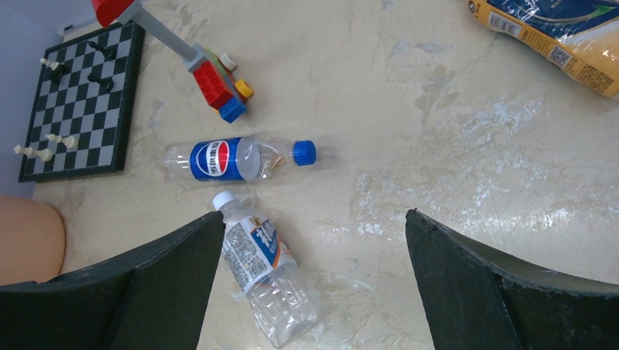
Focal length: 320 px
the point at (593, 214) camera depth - 28.8 cm
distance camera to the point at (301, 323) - 33.4 cm
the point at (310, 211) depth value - 40.3 cm
